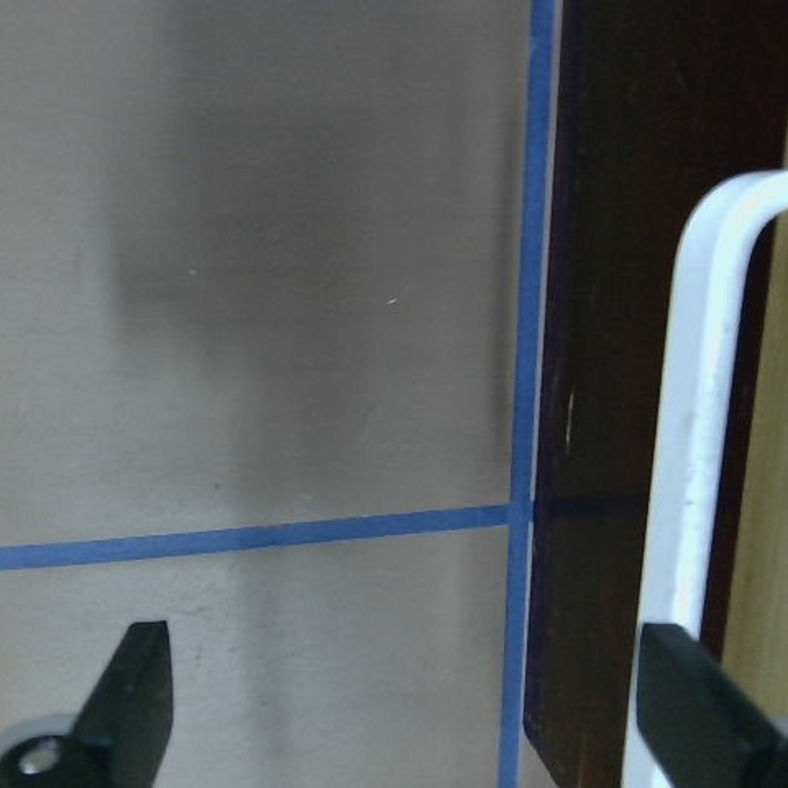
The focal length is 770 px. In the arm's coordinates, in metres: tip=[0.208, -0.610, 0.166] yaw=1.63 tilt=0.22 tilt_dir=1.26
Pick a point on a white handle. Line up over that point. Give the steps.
White handle: at (723, 229)
Where the gripper would land: (290, 377)
Error right in the image ≈ 0.071 m
Error up in the image ≈ 0.069 m
Image right, in the arm's axes = (cos(yaw), sin(yaw)) = (cos(1.63), sin(1.63)) = (-0.059, 0.998)
Image up, in the arm's axes = (-sin(yaw), cos(yaw)) = (-0.998, -0.059)
Move = error right * image right + error up * image up = 0.071 * (-0.059, 0.998) + 0.069 * (-0.998, -0.059) = (-0.073, 0.067) m
Goal = tip + move = (0.208, -0.610) + (-0.073, 0.067) = (0.135, -0.543) m
Distance to move = sqrt((-0.073)^2 + 0.067^2) = 0.099 m
Lined up already (within 0.02 m)? 0.099 >= 0.02, so no
